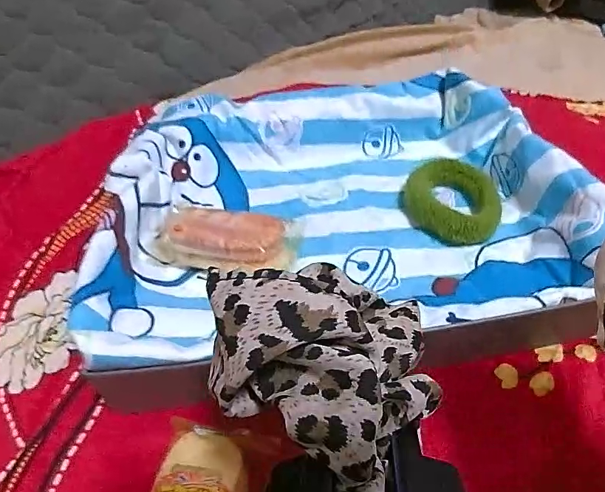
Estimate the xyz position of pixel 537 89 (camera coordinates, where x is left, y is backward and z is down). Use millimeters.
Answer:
(-322, -560, -234)

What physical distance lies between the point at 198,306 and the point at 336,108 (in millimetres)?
205

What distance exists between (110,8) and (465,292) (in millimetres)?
574

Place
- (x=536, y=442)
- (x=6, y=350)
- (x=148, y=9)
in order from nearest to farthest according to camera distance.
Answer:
(x=536, y=442), (x=6, y=350), (x=148, y=9)

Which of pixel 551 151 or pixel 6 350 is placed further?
pixel 551 151

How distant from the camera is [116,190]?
1.006ft

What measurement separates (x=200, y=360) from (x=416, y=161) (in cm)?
25.7

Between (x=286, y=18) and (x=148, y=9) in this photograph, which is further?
(x=286, y=18)

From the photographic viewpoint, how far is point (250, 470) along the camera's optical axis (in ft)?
0.59

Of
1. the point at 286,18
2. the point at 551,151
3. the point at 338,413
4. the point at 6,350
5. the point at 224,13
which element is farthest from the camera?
the point at 286,18

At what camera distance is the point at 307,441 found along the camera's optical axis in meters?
0.09

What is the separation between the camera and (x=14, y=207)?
1.234ft

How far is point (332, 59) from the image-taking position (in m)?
0.65

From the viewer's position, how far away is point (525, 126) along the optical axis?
0.32 metres

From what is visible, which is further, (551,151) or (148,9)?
(148,9)

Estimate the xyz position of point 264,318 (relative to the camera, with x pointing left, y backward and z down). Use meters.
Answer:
(0.008, -0.092, 0.014)

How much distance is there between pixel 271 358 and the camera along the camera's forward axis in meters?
0.09

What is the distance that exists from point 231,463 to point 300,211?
0.20m

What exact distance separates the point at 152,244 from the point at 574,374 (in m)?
0.27

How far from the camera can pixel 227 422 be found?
0.679 ft

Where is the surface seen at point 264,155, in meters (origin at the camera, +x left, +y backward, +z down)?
(0.033, -0.380, -0.076)

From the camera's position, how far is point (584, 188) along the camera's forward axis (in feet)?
0.83

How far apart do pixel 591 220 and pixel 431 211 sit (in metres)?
0.11
